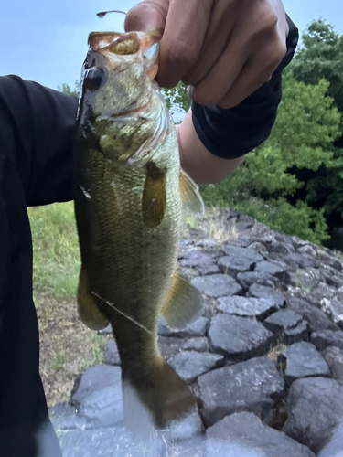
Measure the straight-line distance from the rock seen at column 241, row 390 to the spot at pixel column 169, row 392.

1.07m

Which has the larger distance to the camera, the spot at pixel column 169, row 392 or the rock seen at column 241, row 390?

The rock seen at column 241, row 390

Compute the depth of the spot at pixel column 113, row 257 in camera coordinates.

1.28m

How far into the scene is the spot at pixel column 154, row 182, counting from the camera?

1.27m

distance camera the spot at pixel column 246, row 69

1.22m

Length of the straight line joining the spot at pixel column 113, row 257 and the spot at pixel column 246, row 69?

0.51m

